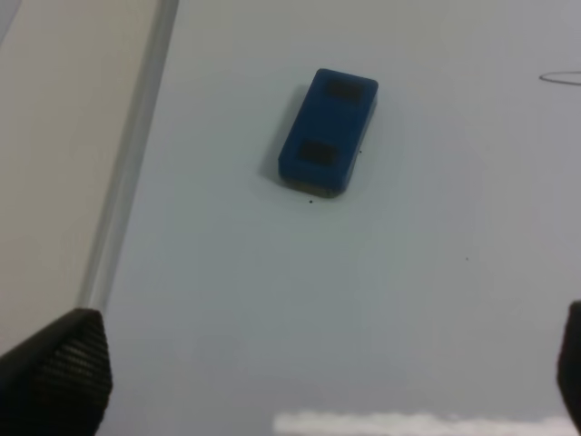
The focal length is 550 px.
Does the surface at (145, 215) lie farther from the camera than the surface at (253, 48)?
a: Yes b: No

b: No

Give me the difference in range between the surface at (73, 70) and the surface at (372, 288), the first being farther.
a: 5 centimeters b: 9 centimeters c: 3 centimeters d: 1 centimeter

b: 9 centimeters

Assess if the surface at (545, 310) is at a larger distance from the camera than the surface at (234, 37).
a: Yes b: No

b: No

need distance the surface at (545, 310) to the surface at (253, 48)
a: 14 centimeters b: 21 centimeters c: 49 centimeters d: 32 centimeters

d: 32 centimeters

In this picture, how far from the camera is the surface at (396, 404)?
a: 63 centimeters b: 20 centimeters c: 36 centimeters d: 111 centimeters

c: 36 centimeters

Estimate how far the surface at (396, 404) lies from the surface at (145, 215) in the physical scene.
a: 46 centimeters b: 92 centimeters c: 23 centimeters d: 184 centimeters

c: 23 centimeters

